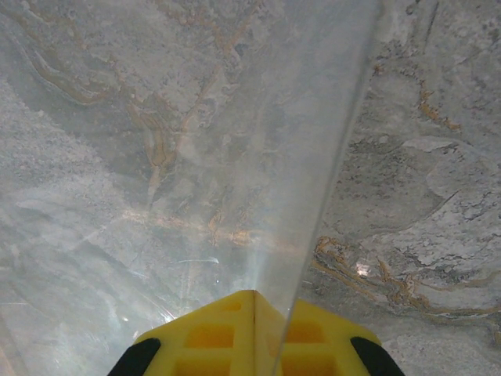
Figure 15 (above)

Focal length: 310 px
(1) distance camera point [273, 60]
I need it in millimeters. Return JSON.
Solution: {"answer_mm": 104}
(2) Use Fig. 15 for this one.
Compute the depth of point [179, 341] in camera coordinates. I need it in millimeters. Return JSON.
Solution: {"answer_mm": 63}
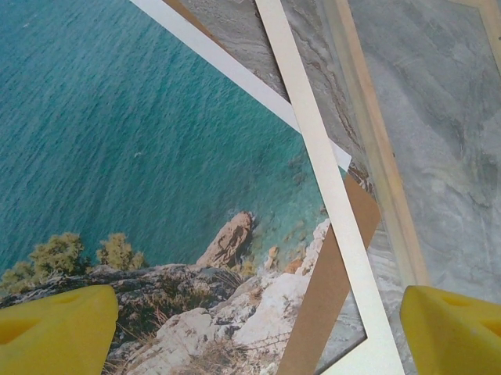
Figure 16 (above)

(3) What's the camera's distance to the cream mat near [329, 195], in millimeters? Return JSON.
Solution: {"answer_mm": 234}
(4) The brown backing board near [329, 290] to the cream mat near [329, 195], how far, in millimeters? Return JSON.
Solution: {"answer_mm": 69}
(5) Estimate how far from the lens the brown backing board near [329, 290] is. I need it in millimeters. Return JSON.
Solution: {"answer_mm": 218}
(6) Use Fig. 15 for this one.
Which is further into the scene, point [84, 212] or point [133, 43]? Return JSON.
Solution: {"answer": "point [84, 212]"}
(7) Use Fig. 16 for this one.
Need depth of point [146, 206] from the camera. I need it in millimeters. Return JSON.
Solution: {"answer_mm": 170}
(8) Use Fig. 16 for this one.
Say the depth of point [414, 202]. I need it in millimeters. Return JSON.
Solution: {"answer_mm": 286}
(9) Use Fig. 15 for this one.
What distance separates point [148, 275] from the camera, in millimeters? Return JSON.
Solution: {"answer_mm": 155}
